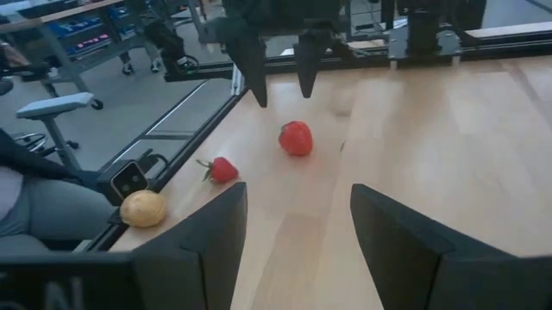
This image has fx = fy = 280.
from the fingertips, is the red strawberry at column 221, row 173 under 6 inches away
No

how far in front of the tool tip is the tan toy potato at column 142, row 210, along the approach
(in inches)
Close to 7.0 inches.

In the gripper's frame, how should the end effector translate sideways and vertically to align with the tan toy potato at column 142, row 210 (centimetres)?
Move 16.1 centimetres to the left and 11.5 centimetres down.

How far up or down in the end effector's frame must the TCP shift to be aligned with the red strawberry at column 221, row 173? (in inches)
The up/down move of the end effector in its own frame that lines it up with the red strawberry at column 221, row 173 is 3.8 inches down.

